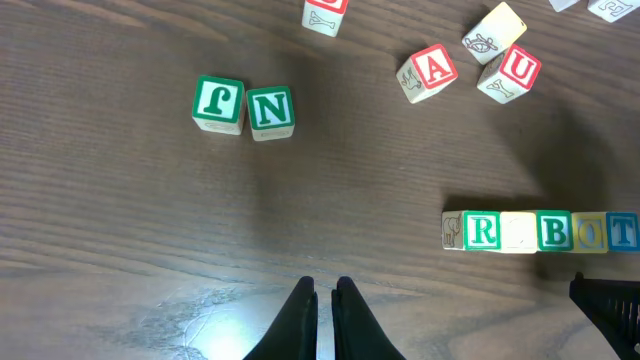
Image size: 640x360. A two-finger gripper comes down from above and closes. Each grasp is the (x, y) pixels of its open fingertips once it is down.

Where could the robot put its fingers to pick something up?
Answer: [[414, 126], [419, 35]]

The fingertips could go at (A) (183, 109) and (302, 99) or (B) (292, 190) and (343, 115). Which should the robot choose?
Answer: A

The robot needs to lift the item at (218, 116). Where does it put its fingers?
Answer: [[244, 153], [252, 82]]

